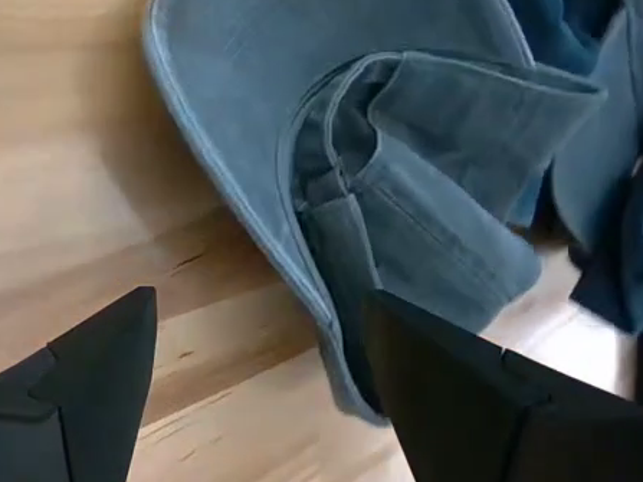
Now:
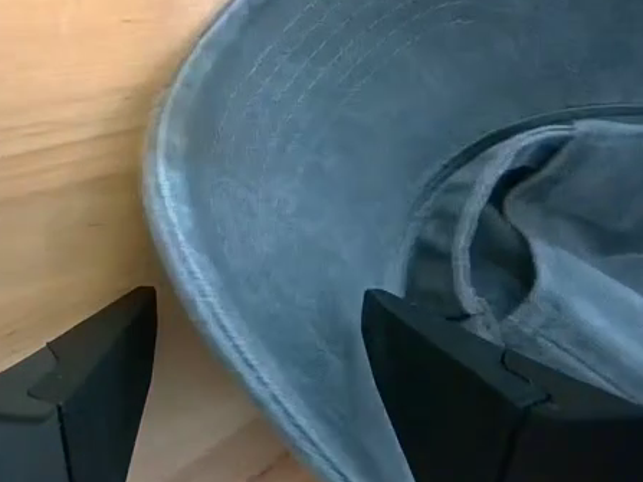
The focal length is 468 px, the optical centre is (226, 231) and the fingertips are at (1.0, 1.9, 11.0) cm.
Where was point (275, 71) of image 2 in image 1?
out of view
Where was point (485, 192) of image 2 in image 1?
[343, 87]
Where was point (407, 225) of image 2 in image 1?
[300, 108]
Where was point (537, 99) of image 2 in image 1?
[382, 38]
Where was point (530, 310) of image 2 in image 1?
[369, 169]
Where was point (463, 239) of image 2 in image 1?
[329, 116]
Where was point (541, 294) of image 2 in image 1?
[376, 159]
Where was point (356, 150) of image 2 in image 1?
[268, 51]
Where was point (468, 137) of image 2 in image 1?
[342, 57]
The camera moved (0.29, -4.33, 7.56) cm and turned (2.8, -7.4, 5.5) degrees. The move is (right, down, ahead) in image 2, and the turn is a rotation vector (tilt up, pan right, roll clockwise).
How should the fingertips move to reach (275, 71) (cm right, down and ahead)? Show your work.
In image 1: out of view, so can't triangulate
Depth ≈ 12.8 cm
Right of the camera = (x − centre x) × depth ÷ focal length = (275 − 226) × 12.8 ÷ 468 = 1.3 cm
Down from the camera = (y − centre y) × depth ÷ focal length = (71 − 231) × 12.8 ÷ 468 = -4.4 cm
Offset = (right, down, depth) − fingertips = (1.3, -4.4, 12.8) − (1.0, 1.9, 11.0) = (0.3, -6.3, 1.8) cm
Between the fingers? no
